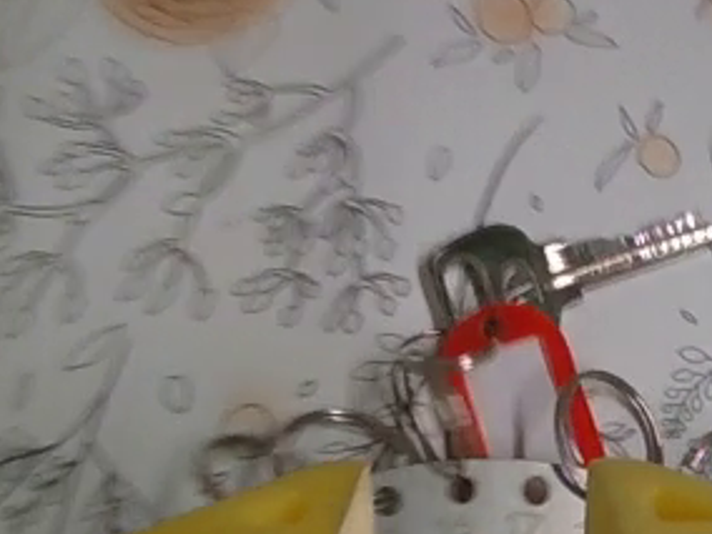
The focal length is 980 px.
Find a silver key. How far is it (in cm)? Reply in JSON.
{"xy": [500, 264], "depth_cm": 17.7}
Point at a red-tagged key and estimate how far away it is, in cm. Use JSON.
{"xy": [495, 327], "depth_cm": 17.0}
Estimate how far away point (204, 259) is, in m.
0.176
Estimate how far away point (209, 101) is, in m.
0.190
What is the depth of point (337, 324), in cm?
17.2
